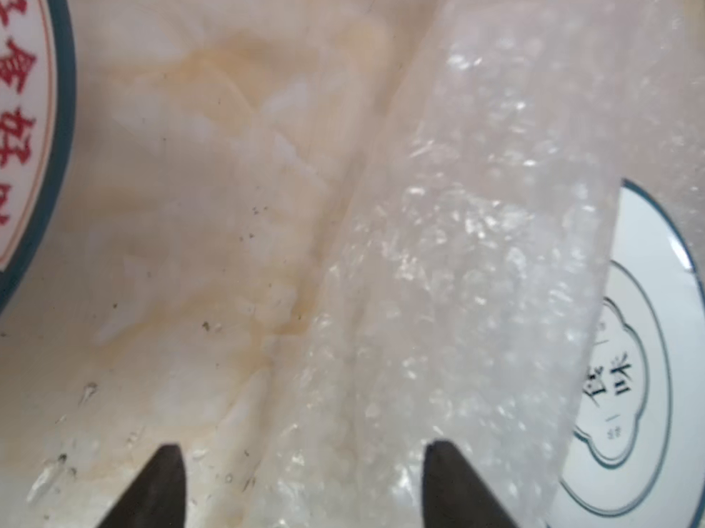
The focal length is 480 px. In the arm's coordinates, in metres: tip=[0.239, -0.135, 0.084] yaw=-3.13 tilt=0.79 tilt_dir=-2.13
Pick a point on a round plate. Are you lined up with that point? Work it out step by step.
Round plate: at (645, 439)
Going straight down, the gripper lands at: (191, 394)
Offset right in the picture ≈ 0.251 m
Offset up in the picture ≈ -0.044 m
Picture right, in the arm's axes = (cos(yaw), sin(yaw)) = (cos(-3.13), sin(-3.13)) = (-1.000, -0.012)
Picture up, in the arm's axes = (-sin(yaw), cos(yaw)) = (0.012, -1.000)
Move = offset right × picture right + offset up × picture up = 0.251 × (-1.000, -0.012) + (-0.044) × (0.012, -1.000) = (-0.252, 0.041) m
New position = tip + move = (0.239, -0.135) + (-0.252, 0.041) = (-0.013, -0.094) m
Distance to move = √((-0.252)² + 0.041²) = 0.255 m
Lined up (within 0.02 m)? 0.255 ≥ 0.02, so no
